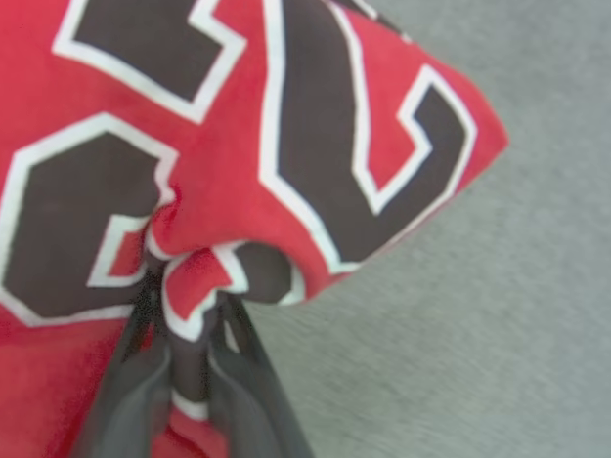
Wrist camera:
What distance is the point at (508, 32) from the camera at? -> 179 mm
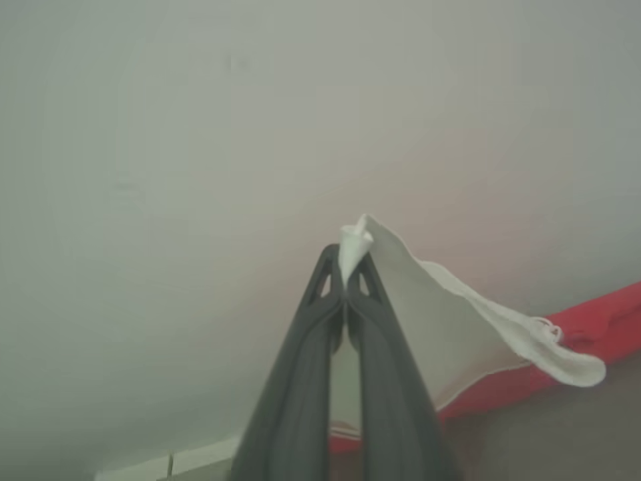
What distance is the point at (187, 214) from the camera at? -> 326 mm
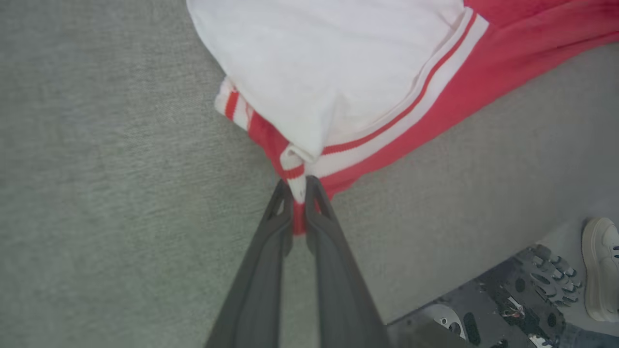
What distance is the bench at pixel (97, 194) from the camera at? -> 105 mm
